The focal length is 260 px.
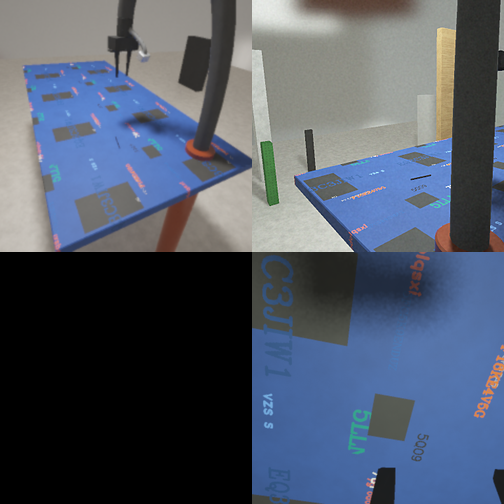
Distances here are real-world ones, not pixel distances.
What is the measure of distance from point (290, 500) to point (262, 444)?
10.1 centimetres

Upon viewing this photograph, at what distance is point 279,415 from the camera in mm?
307

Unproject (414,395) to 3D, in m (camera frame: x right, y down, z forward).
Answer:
(0.040, 0.019, 0.281)

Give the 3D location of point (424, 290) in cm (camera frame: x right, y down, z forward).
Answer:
(4.2, -7.8, 23.2)

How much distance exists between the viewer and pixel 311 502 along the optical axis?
37.2 cm

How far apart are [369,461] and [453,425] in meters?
0.11

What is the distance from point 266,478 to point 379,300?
0.27 metres

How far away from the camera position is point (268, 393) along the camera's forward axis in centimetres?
29.5

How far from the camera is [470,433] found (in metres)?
0.30

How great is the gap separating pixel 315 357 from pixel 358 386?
0.05 meters

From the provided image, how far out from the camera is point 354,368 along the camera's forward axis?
0.895 ft

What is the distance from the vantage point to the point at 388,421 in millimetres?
300

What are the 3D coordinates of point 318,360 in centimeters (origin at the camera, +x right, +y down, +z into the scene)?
(-6.0, -1.7, 27.2)

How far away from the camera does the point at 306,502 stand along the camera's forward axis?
37.2cm

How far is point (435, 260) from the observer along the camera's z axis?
0.22 m

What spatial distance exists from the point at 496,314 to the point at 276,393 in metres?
0.24

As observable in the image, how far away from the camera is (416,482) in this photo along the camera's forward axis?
1.117 ft
